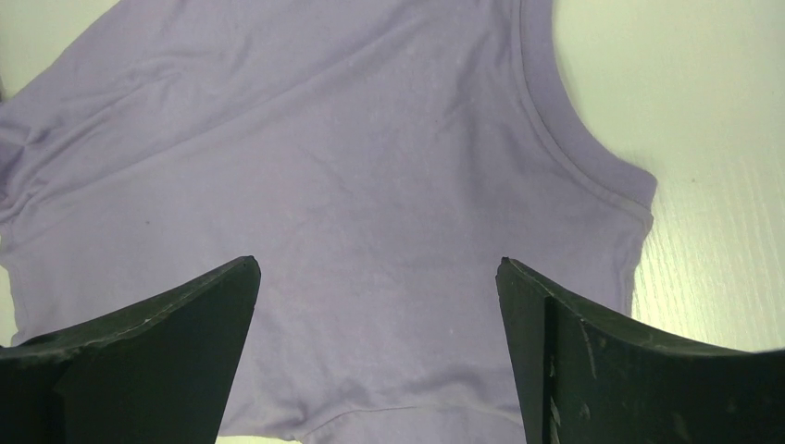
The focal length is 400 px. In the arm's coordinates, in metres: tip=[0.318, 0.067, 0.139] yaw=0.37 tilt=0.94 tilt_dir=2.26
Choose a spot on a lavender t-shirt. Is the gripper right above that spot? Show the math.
Lavender t-shirt: pixel (347, 139)
Where the gripper would land: (456, 245)
Error right in the picture ~ -0.080 m
Error up in the picture ~ 0.077 m
Picture right, in the arm's axes = (cos(yaw), sin(yaw)) = (cos(0.37), sin(0.37)) = (0.932, 0.362)
Picture up, in the arm's axes = (-sin(yaw), cos(yaw)) = (-0.362, 0.932)
Move = error right * picture right + error up * picture up = -0.080 * (0.932, 0.362) + 0.077 * (-0.362, 0.932) = (-0.102, 0.043) m
Target = tip + move = (0.318, 0.067) + (-0.102, 0.043) = (0.216, 0.110) m
Distance to move = sqrt((-0.102)**2 + 0.043**2) = 0.111 m
Lined up (within 0.02 m)? 0.111 >= 0.02, so no
